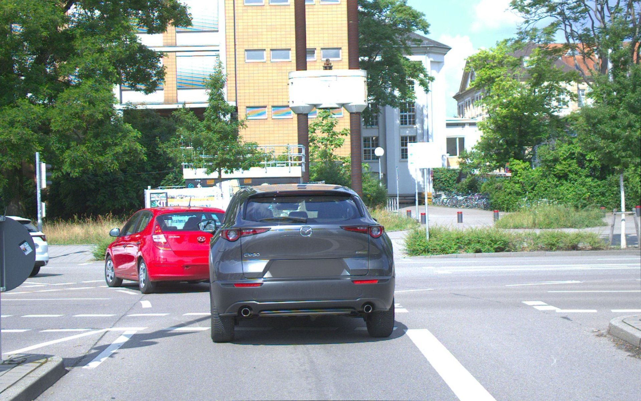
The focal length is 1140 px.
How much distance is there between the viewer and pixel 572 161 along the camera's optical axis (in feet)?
214

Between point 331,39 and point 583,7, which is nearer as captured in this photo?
point 583,7

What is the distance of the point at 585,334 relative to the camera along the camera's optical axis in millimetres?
11328

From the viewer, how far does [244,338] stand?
35.1 feet

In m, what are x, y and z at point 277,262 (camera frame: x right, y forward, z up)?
(-0.37, 10.26, -0.59)

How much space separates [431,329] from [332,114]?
4953cm

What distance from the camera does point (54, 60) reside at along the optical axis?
5329 cm

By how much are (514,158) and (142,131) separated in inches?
1256

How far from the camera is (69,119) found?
46287 millimetres

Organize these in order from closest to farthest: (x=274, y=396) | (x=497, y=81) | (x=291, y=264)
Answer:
(x=274, y=396) < (x=291, y=264) < (x=497, y=81)

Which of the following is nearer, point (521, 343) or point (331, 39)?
point (521, 343)

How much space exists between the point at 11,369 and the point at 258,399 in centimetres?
201

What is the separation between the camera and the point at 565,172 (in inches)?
2587

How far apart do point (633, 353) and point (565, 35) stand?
55466 millimetres

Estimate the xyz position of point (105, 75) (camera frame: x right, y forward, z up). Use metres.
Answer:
(-8.81, 47.44, 4.97)

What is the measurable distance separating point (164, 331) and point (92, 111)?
3510cm

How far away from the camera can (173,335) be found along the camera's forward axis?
11838mm

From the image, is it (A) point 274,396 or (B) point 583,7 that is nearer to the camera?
(A) point 274,396

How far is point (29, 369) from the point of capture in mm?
8850

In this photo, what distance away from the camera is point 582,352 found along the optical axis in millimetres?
10154

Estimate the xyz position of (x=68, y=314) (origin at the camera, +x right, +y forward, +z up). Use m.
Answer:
(-3.24, 14.84, -1.52)

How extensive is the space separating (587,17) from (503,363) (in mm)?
60068

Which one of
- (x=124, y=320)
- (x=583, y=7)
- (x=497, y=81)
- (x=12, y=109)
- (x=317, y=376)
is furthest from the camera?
(x=497, y=81)
